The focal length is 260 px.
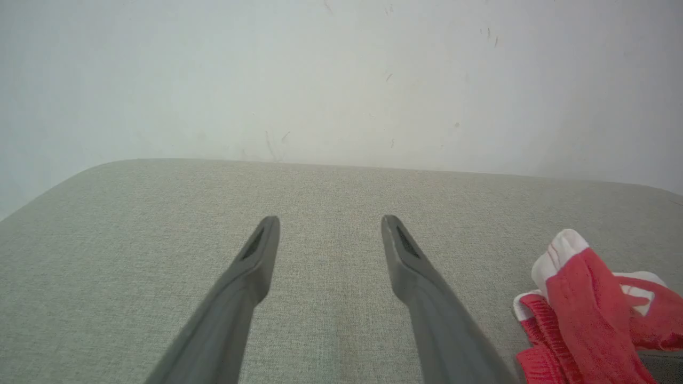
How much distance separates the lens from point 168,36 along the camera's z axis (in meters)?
0.464

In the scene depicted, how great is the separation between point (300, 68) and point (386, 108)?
0.601 feet

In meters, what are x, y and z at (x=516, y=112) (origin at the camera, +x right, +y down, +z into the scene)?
(0.356, -0.148, 0.527)

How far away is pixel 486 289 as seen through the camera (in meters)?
0.212

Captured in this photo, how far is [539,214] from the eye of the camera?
317 millimetres

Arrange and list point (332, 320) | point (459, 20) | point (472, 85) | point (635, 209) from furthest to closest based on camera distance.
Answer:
point (472, 85), point (459, 20), point (635, 209), point (332, 320)

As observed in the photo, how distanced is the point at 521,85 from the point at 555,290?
0.481 meters

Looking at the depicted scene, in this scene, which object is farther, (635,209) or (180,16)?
(180,16)

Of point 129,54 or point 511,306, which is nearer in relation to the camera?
point 511,306

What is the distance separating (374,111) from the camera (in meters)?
0.531

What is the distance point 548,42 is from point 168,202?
65.5 centimetres

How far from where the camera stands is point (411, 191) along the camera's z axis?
1.152ft

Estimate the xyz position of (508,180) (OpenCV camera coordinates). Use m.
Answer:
(0.263, -0.008, 0.411)

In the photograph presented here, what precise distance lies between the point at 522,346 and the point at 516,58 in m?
0.496

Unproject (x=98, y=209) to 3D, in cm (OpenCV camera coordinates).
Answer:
(-28.1, 2.8, 29.6)

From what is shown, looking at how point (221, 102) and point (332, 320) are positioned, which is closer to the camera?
point (332, 320)

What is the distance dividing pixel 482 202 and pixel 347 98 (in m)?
0.315

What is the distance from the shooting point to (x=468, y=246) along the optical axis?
256 mm

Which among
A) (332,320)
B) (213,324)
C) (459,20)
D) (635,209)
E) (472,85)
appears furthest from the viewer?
(472,85)

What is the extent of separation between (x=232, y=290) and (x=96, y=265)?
0.245 metres

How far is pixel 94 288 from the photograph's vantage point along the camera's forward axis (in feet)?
0.666

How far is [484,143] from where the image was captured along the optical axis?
564mm

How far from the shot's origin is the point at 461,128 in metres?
0.548
